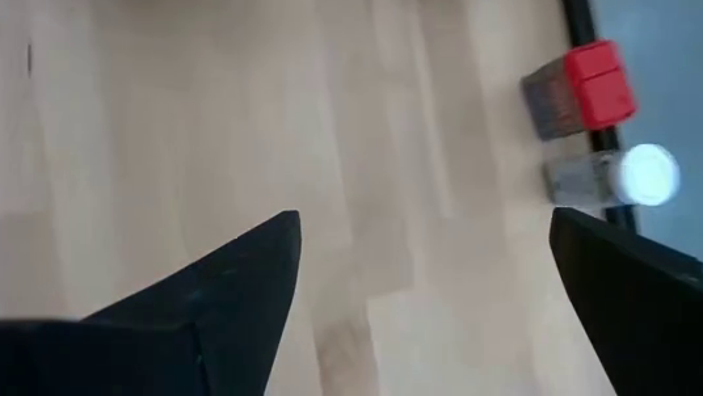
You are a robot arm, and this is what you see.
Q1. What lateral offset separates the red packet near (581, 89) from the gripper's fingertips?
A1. Right: 143 millimeters.

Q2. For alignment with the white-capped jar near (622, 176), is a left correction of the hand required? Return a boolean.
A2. False

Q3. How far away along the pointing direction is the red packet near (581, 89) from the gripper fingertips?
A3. 236 millimeters.

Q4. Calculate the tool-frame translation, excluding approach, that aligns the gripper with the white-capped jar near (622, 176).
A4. Right: 159 millimeters, then down: 61 millimeters.

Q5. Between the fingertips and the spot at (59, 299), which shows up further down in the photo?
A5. The spot at (59, 299).

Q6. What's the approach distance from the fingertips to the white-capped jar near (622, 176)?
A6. 185 millimeters.

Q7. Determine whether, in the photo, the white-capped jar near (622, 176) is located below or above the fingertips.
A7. Above.

